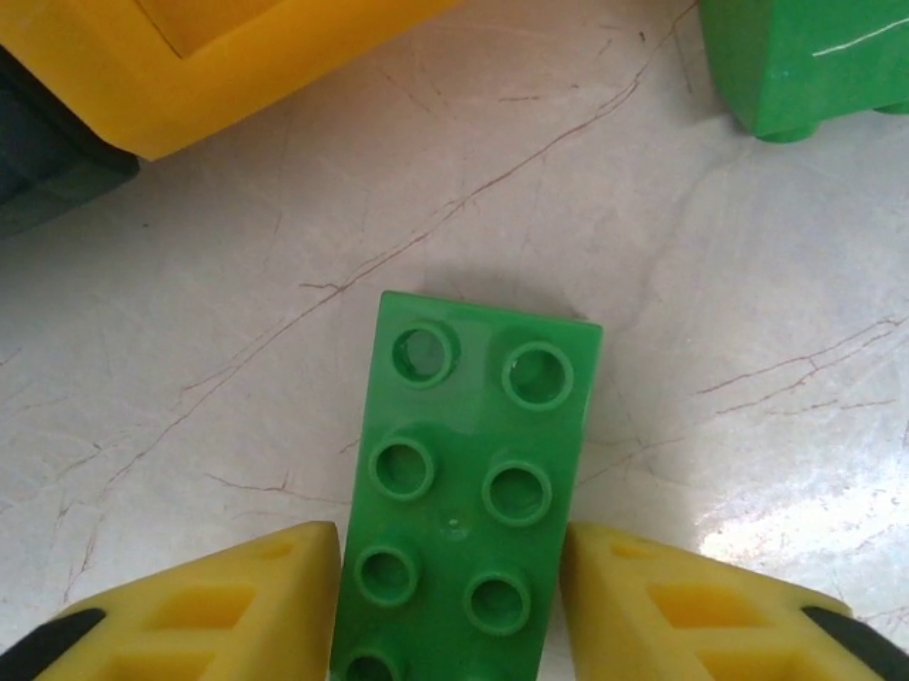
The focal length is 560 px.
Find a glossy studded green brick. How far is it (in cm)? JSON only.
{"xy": [477, 397], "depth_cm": 7.9}
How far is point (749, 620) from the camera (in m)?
0.063
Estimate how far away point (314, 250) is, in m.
0.101
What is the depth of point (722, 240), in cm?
8.9
